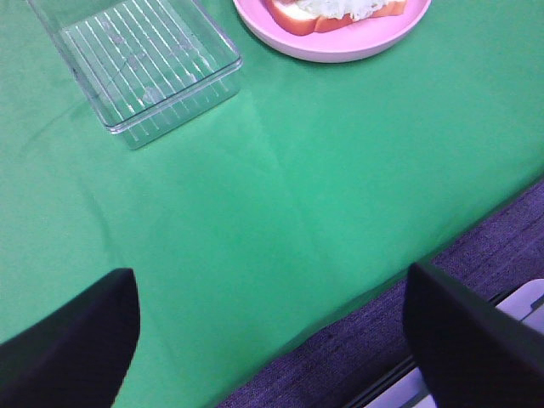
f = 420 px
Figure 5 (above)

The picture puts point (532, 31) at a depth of 44 centimeters.
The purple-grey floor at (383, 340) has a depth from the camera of 99 centimeters.
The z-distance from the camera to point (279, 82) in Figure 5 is 42 centimeters.
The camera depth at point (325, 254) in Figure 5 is 35 centimeters.
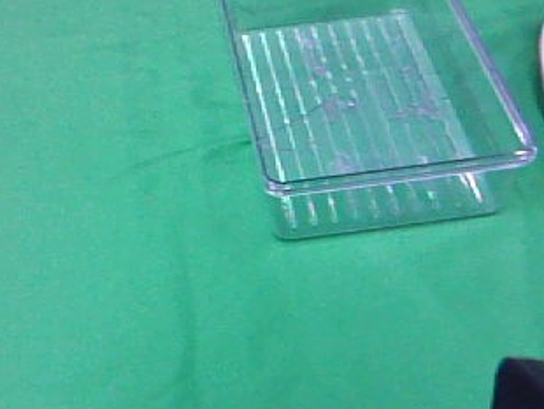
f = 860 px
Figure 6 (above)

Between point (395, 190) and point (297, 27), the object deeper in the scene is point (297, 27).
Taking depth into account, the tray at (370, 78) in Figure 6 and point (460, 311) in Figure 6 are 17 centimeters apart.
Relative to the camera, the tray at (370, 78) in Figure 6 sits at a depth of 53 centimeters.
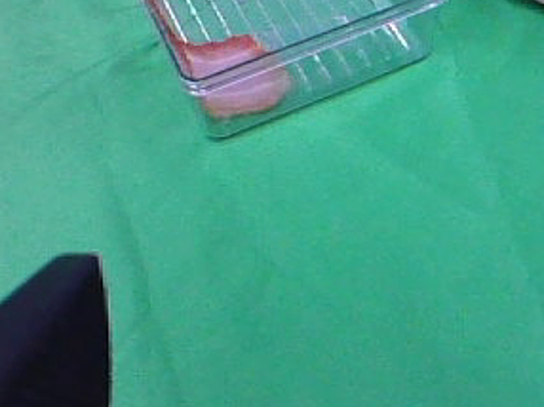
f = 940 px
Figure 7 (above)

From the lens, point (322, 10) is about 49 centimeters away.
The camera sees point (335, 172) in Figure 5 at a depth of 38 centimeters.
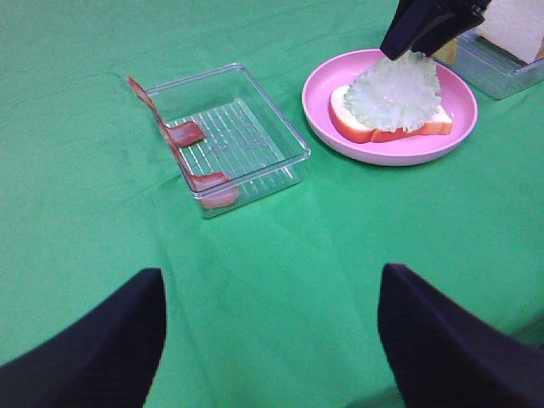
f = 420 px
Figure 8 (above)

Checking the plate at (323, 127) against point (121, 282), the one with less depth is point (121, 282).
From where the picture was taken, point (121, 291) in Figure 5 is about 11 centimeters away.
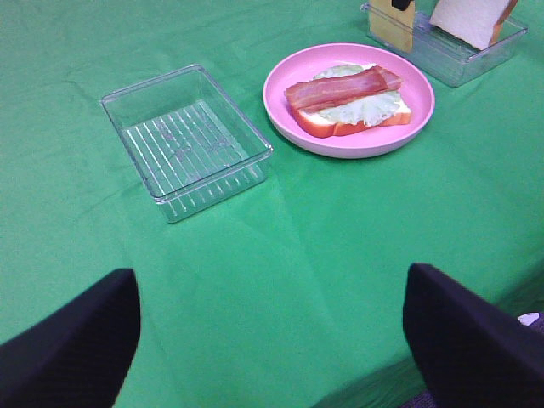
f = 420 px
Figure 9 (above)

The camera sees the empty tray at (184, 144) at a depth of 52 centimeters.
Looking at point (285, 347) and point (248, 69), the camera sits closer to point (285, 347).
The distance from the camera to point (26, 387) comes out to 7 centimeters.
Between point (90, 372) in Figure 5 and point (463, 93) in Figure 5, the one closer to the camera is point (90, 372) in Figure 5.
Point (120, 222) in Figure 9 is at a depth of 44 centimeters.
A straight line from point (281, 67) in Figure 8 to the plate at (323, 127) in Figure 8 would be 15 centimeters long.
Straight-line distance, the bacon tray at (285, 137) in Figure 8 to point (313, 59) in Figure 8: 21 centimeters.
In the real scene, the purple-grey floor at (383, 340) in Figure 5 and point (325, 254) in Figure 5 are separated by 74 centimeters, point to point.
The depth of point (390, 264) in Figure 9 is 40 centimeters.
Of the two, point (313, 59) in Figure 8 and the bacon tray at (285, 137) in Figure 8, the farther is point (313, 59) in Figure 8.
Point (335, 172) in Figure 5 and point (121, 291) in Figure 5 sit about 29 centimeters from each other.
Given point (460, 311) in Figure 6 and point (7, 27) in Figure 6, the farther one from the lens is point (7, 27) in Figure 6.
